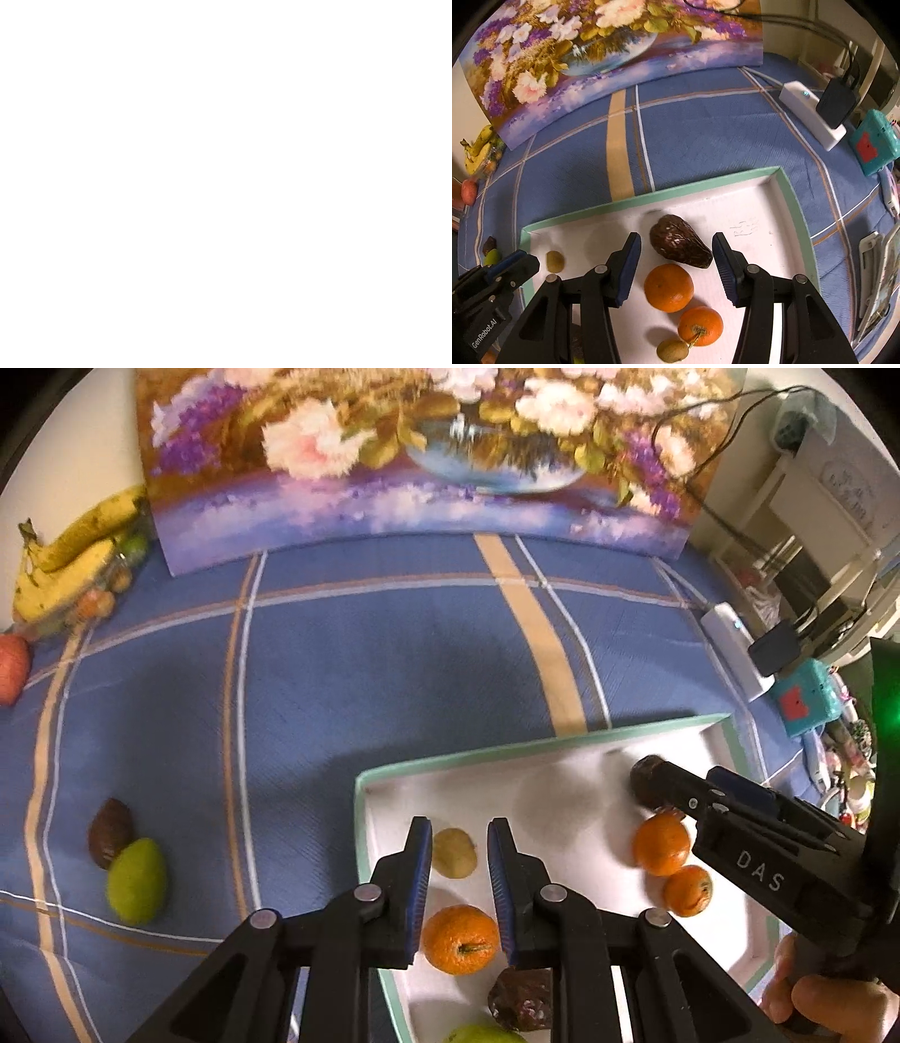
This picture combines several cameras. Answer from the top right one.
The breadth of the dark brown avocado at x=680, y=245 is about one inch.
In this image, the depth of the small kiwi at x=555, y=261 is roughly five inches.
